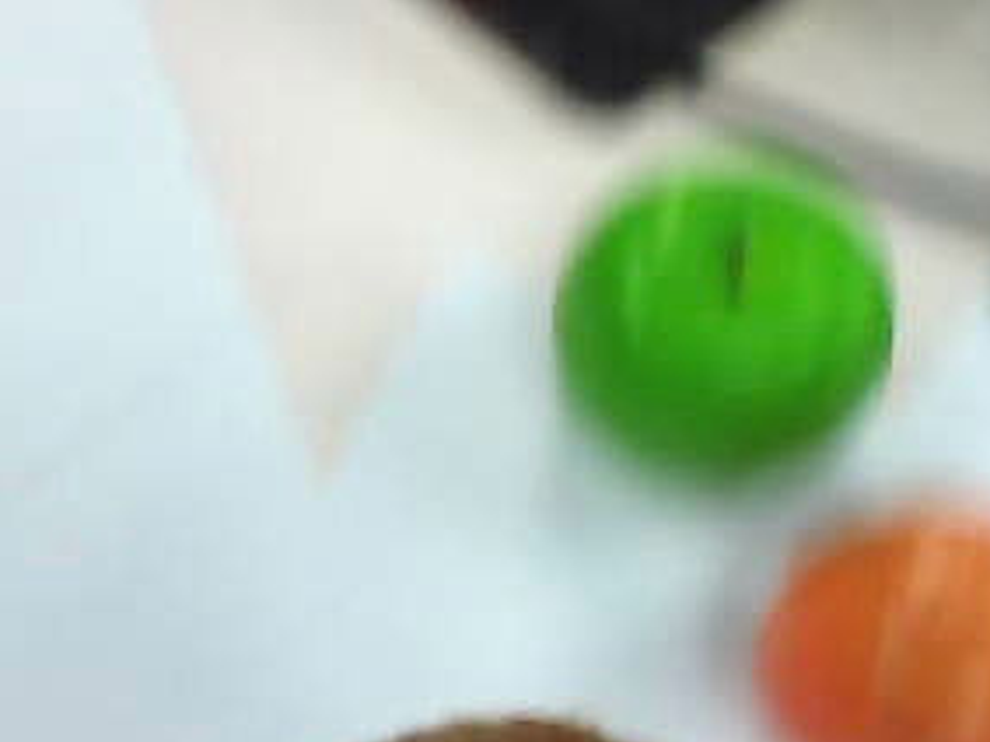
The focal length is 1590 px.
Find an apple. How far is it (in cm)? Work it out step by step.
Location: (722, 302)
Edge pixels: (608, 432), (843, 197)
Span in the image = √((843 − 608)² + (432 − 197)²) = 332 px
Real span ≈ 7.9 cm
Distance from the camera = focal length × real span / span in the image = 1590 × 7.9 / 332 = 37.8 cm
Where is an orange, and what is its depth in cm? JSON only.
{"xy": [932, 663], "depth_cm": 31.2}
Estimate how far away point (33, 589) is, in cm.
36.0
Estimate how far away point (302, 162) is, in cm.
43.4
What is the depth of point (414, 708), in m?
0.36
